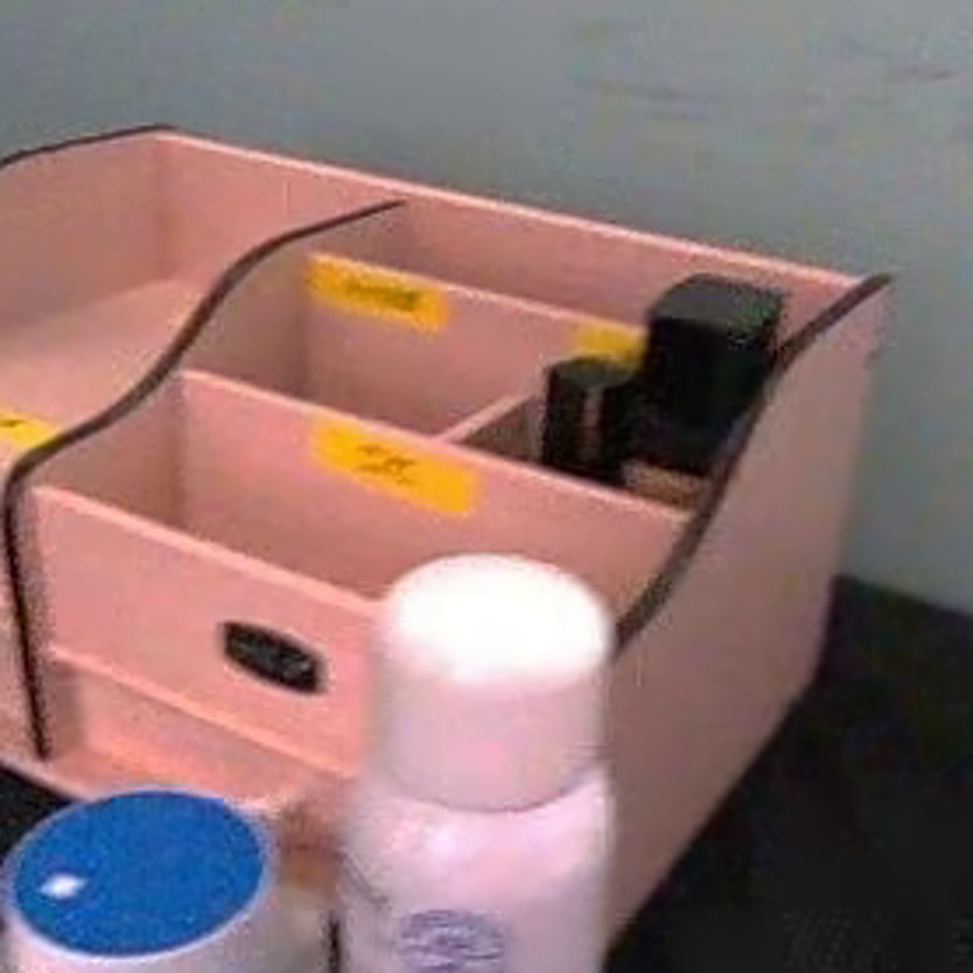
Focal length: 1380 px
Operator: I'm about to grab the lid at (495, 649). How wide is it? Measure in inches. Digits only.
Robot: 1.3
